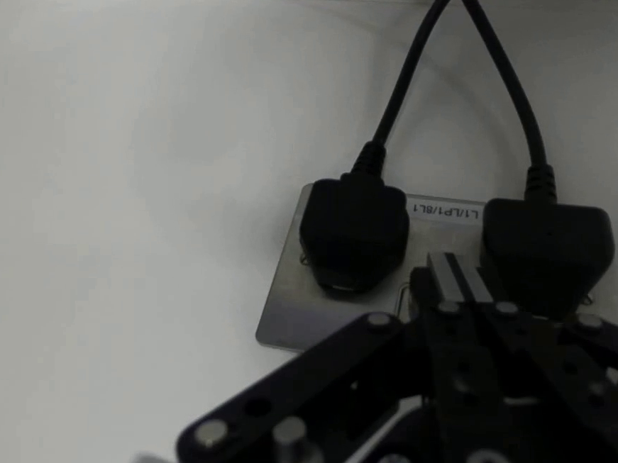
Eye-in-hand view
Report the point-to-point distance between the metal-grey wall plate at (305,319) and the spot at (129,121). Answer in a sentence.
A straight line from the metal-grey wall plate at (305,319) to the spot at (129,121) would be 17 cm long.
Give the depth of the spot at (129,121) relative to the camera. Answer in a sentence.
From where the picture was taken, the spot at (129,121) is about 30 cm away.
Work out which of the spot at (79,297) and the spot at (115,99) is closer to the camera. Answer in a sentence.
Between the spot at (115,99) and the spot at (79,297), the nearer to the camera turns out to be the spot at (79,297).
